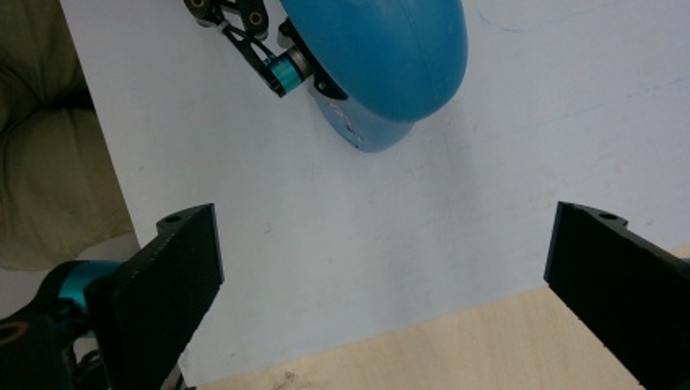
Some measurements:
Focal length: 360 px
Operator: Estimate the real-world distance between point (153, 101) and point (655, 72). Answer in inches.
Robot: 15.1 in
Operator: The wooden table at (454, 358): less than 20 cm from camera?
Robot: No
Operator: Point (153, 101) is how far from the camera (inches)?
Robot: 10.6 in
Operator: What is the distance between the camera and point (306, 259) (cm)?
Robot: 27.2 cm
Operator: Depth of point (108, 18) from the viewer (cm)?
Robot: 26.7 cm
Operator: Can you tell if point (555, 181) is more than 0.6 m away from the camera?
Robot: No
